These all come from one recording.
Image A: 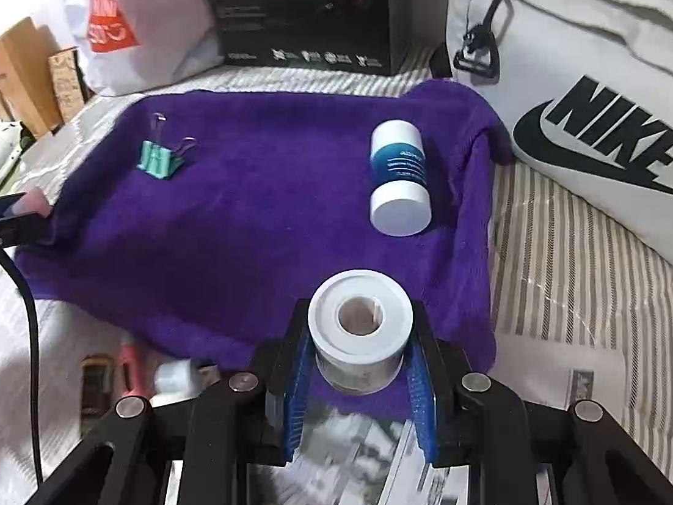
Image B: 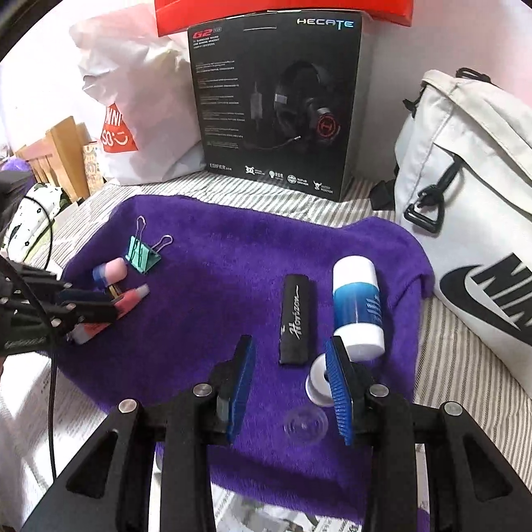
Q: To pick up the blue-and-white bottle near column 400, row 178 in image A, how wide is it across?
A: roughly 1.3 in
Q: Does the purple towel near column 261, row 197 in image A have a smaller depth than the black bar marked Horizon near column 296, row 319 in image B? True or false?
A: false
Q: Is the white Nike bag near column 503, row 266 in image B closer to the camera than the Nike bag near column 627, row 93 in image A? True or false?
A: true
